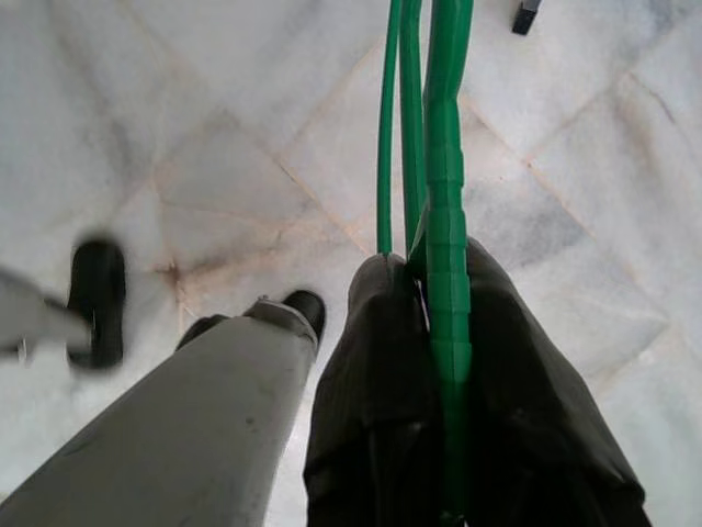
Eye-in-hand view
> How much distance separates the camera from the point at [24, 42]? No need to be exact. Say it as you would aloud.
six hundred millimetres
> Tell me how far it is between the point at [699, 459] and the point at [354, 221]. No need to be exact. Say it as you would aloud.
six hundred twenty-five millimetres
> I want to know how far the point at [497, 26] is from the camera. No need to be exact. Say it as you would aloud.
six hundred fourteen millimetres
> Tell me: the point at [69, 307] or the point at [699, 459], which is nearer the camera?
the point at [69, 307]
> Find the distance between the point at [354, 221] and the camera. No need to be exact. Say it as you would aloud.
six hundred twenty-five millimetres
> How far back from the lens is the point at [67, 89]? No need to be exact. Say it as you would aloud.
six hundred six millimetres
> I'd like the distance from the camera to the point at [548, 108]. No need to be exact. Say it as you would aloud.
six hundred twenty-four millimetres
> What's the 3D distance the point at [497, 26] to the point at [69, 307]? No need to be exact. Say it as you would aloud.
six hundred eighty-two millimetres
